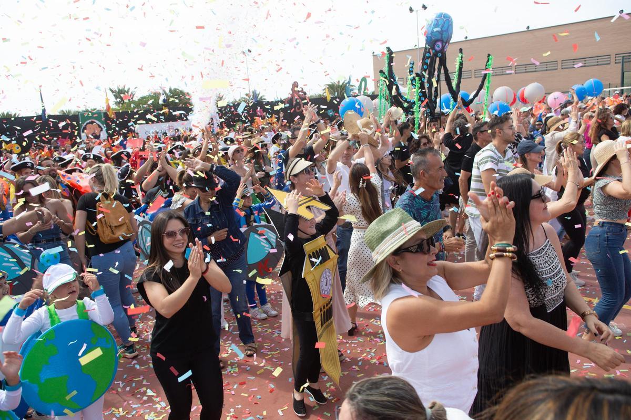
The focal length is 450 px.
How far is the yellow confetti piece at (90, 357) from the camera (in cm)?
326.0
